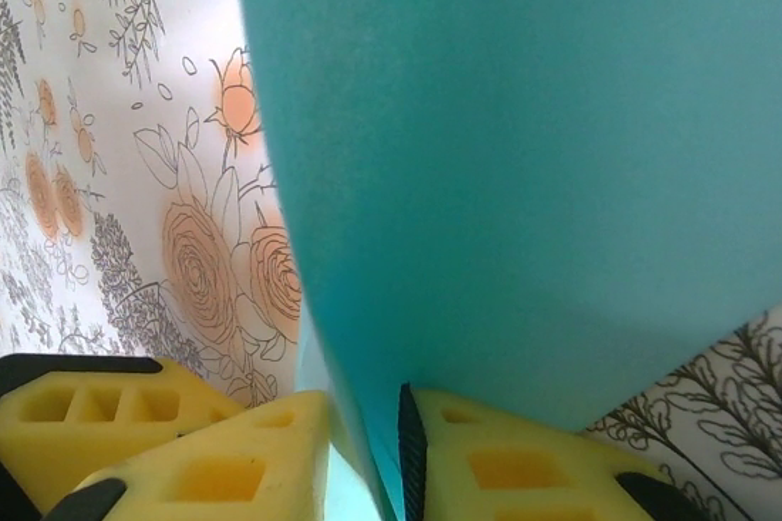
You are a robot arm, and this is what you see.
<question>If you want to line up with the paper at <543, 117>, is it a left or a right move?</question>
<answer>Right</answer>
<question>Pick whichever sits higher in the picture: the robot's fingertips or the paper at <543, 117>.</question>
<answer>The paper at <543, 117></answer>
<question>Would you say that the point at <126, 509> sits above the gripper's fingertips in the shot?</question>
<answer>No</answer>
